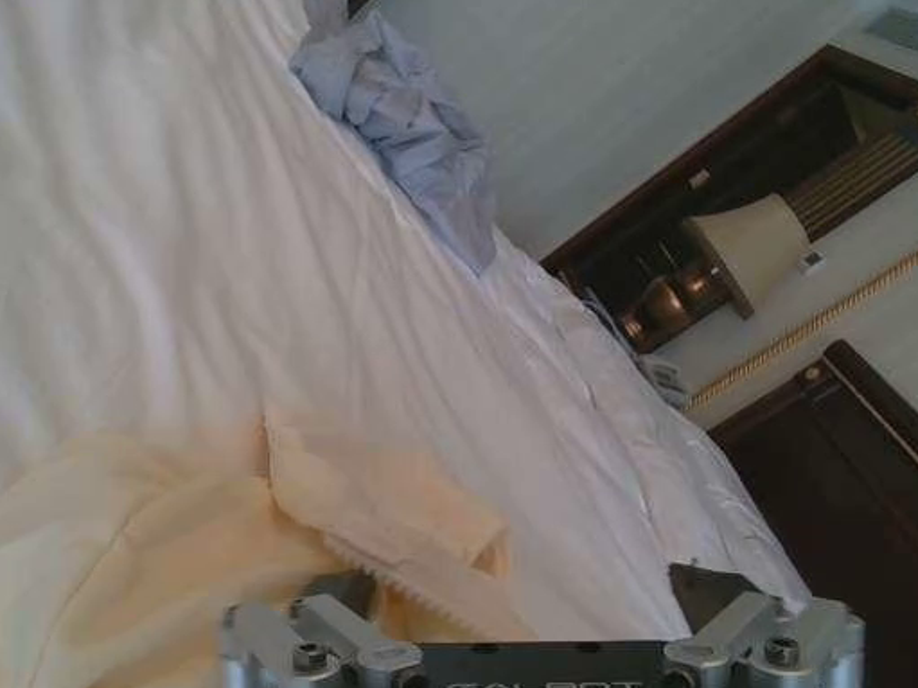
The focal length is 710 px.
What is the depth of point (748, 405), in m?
2.434
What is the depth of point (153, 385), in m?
0.310
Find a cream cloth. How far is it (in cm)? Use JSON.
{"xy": [96, 593], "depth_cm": 18.6}
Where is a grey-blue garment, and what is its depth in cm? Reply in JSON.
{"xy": [360, 69], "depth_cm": 88.5}
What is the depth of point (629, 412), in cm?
127.2
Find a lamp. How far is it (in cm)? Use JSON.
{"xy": [751, 243], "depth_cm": 241.9}
